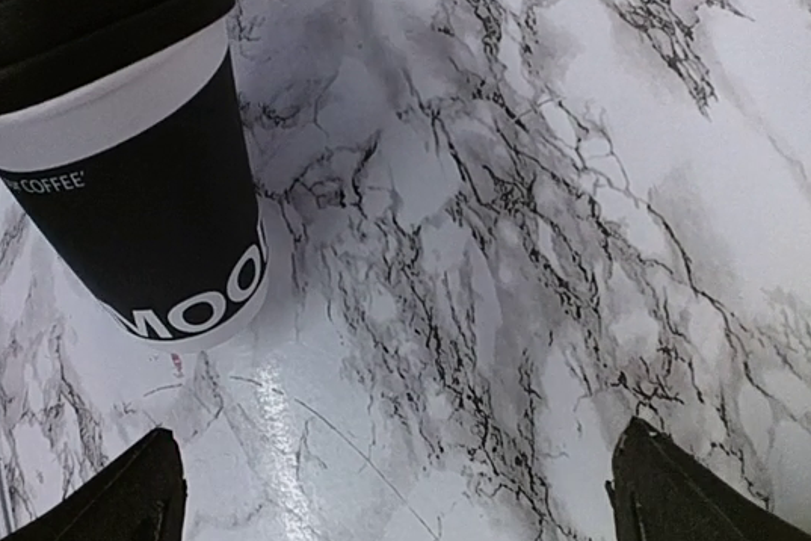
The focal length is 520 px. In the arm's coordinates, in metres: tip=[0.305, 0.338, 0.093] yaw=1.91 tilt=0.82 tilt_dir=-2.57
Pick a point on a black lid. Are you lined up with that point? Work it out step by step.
Black lid: pixel (92, 15)
Spot straight below the gripper: (454, 426)
Gap right in the picture ≈ -0.054 m
Gap up in the picture ≈ 0.085 m
Picture right, in the arm's axes = (cos(yaw), sin(yaw)) = (cos(1.91), sin(1.91)) = (-0.333, 0.943)
Picture up, in the arm's axes = (-sin(yaw), cos(yaw)) = (-0.943, -0.333)
Move = gap right × picture right + gap up × picture up = -0.054 × (-0.333, 0.943) + 0.085 × (-0.943, -0.333) = (-0.062, -0.079) m
Goal = tip + move = (0.305, 0.338) + (-0.062, -0.079) = (0.243, 0.259) m
Length of the move = √((-0.062)² + (-0.079)²) = 0.100 m
Lined up (within 0.02 m)? 0.100 ≥ 0.02, so no
